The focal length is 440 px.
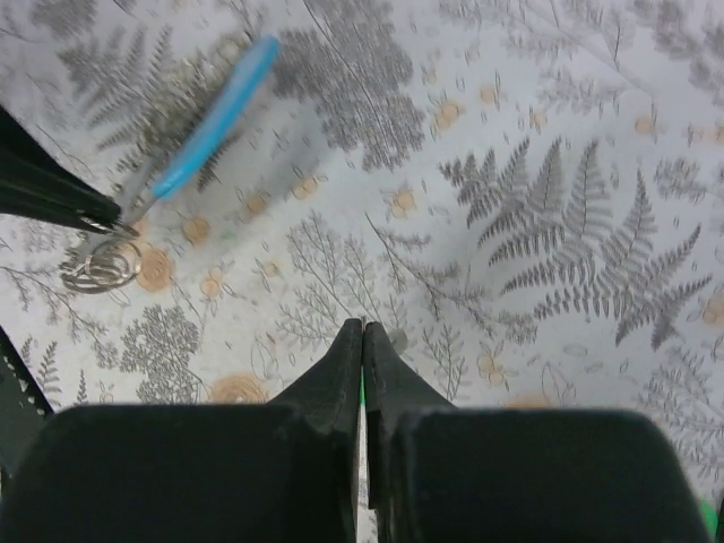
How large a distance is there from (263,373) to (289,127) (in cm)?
15.5

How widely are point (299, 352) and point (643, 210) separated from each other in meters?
0.21

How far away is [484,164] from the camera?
25.8 cm

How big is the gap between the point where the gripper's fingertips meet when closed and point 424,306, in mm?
114

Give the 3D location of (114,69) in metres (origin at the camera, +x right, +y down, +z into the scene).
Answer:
(-0.174, -0.144, 0.304)

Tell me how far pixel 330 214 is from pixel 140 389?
167 mm

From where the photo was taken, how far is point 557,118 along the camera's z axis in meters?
0.25

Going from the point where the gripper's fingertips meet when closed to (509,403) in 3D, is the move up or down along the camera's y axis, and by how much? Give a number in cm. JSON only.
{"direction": "down", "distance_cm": 5.2}

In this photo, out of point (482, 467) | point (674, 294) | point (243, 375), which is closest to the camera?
point (482, 467)

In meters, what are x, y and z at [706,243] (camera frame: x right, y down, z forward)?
(0.183, -0.018, 0.235)

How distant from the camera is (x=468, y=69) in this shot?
26.3 centimetres

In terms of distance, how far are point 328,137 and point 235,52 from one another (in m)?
0.09

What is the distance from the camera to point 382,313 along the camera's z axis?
26.1 cm

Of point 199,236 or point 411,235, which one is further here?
point 199,236

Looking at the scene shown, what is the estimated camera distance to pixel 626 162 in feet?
0.80

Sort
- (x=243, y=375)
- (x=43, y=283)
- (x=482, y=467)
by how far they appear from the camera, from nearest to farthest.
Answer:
(x=482, y=467) → (x=243, y=375) → (x=43, y=283)

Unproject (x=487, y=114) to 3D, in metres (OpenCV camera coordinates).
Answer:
(0.071, -0.095, 0.259)

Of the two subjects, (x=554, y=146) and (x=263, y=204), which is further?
(x=263, y=204)

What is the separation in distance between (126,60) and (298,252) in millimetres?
186

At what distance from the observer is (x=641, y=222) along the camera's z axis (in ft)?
0.79

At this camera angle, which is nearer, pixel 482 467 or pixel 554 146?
pixel 482 467

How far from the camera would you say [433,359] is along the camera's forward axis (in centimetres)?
25.5

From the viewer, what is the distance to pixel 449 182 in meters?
0.26

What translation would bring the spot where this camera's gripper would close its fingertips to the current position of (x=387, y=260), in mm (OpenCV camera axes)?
(13, -28, 114)

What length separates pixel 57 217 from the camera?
0.16 metres

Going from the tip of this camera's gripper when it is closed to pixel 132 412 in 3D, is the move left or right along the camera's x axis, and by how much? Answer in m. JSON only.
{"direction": "left", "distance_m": 0.017}

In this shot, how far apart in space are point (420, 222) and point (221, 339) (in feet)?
0.47
